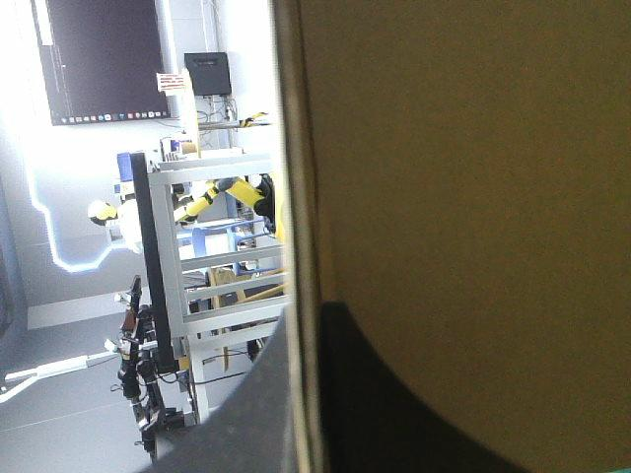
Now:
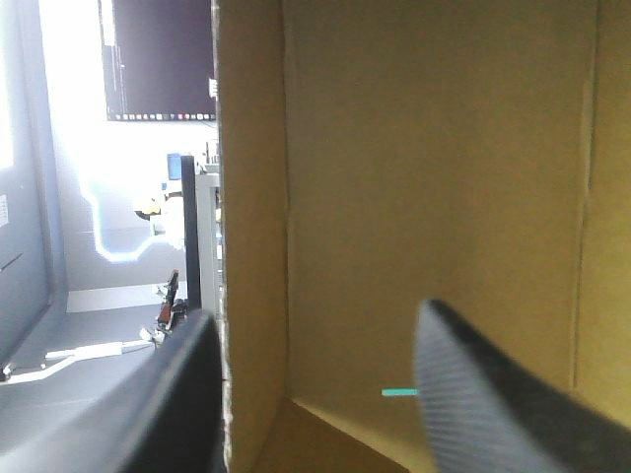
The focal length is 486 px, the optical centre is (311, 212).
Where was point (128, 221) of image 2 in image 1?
[84, 228]
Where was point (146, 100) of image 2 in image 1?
[92, 100]
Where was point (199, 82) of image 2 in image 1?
[147, 78]
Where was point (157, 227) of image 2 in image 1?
[114, 232]
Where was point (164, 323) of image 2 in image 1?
[129, 332]
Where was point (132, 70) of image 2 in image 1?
[74, 70]
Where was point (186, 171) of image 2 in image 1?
[137, 170]
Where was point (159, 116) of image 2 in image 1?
[108, 117]
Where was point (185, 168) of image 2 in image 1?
[136, 167]
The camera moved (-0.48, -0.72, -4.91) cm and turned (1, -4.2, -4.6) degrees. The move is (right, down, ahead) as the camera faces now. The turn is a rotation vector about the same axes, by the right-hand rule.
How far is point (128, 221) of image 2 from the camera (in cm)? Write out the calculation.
Same point in image 1: (84, 228)
Lens distortion: small
Without the rotation = (84, 228) rotated by (-1, 4.2, 4.6) degrees = (125, 220)
Parallax in x = 125 - 128 = -3 px, too small to triangulate
Depth by eye ~ 493.7 cm
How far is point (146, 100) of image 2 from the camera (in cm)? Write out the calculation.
Same point in image 1: (92, 100)
Lens distortion: small
Without the rotation = (92, 100) rotated by (-1, 4.2, 4.6) degrees = (143, 97)
Parallax in x = 143 - 146 = -3 px, too small to triangulate
Depth by eye ~ 499.6 cm
